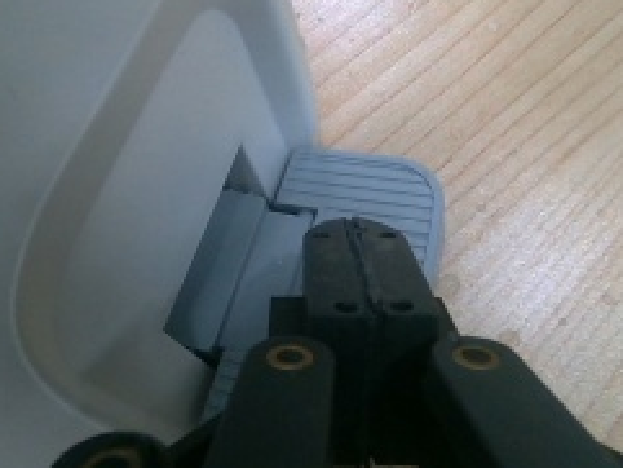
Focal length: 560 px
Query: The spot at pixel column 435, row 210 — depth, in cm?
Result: 12.9 centimetres
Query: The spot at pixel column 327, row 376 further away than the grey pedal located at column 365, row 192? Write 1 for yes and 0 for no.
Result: 0
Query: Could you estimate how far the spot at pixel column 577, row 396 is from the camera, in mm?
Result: 113 millimetres
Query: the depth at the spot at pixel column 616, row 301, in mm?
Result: 120 millimetres
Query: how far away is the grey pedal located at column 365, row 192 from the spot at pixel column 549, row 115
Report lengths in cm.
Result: 5.3 centimetres
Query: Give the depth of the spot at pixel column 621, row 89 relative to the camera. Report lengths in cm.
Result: 14.2 centimetres
